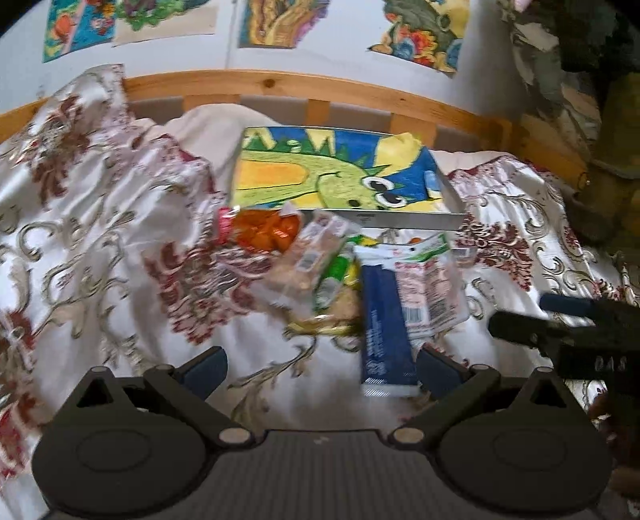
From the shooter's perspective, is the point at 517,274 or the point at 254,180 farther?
the point at 254,180

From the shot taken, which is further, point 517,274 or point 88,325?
point 517,274

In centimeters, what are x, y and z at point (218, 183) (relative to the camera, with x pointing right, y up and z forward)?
(-16.6, 15.0, 43.5)

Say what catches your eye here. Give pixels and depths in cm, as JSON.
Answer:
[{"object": "bedspread", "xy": [100, 240], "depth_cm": 22.3}, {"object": "pink-and-white packet", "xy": [430, 288], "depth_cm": 28.7}, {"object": "long blue packet", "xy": [382, 320], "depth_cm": 24.4}, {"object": "green-labelled stick", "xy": [334, 276], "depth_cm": 27.6}, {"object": "orange packet", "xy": [266, 234], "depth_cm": 32.6}, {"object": "wooden bed rail", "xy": [320, 86], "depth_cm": 50.1}]

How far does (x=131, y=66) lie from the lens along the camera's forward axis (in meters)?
0.426

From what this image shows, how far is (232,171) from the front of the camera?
1.467ft

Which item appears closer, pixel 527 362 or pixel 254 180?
pixel 527 362

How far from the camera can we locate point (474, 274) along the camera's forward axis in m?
0.315

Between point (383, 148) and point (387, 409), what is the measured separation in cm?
49.7

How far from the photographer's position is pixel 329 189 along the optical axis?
44.6 cm

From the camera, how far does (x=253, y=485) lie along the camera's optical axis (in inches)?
1.73

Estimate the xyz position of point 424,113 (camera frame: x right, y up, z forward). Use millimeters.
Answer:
(225, 365, 556)

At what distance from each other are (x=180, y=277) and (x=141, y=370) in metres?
0.123

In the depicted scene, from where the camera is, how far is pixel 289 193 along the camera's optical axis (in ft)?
1.406

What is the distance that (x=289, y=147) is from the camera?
1.652 feet

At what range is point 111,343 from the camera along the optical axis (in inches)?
6.53

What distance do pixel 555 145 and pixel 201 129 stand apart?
76.0 centimetres
